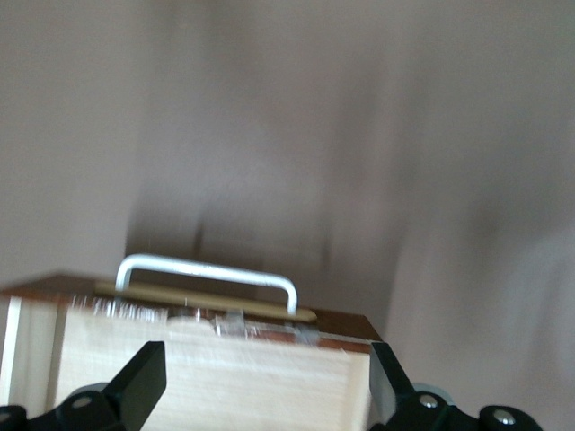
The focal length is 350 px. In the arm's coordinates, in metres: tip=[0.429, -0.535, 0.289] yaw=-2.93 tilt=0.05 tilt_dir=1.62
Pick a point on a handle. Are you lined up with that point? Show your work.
Handle: pixel (150, 262)
Where the gripper would land: (284, 235)
Error right in the image ~ -0.145 m
Error up in the image ~ -0.012 m
Image right, in the arm's axes = (cos(yaw), sin(yaw)) = (cos(-2.93), sin(-2.93)) = (-0.978, -0.210)
Image up, in the arm's axes = (-sin(yaw), cos(yaw)) = (0.210, -0.978)
Move = error right * image right + error up * image up = -0.145 * (-0.978, -0.210) + (-0.012) * (0.210, -0.978) = (0.139, 0.042) m
Goal = tip + move = (0.429, -0.535) + (0.139, 0.042) = (0.568, -0.493) m
Length of the move = sqrt(0.139**2 + 0.042**2) = 0.145 m
Lined up (within 0.02 m)? 0.145 >= 0.02, so no
